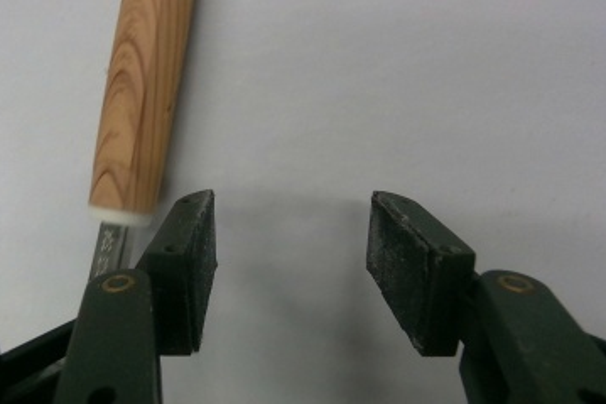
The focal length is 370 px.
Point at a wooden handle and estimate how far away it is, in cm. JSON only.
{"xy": [139, 100], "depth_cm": 11.0}
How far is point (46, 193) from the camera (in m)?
0.132
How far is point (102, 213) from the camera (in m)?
0.113
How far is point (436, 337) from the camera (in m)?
0.072
